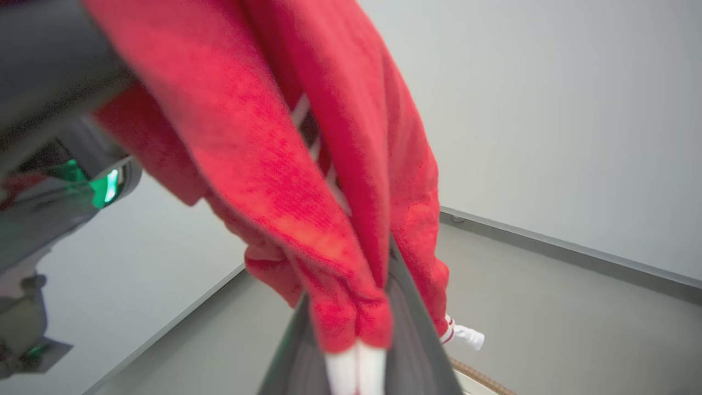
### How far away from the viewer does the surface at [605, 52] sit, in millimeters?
380 mm.

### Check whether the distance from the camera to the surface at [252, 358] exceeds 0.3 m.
Yes.

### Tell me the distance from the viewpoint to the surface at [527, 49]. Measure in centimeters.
43.4 cm.

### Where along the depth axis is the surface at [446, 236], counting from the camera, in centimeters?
73.2 cm.

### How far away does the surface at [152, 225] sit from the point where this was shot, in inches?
19.8 in.

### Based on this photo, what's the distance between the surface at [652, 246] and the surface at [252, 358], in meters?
0.814 m.

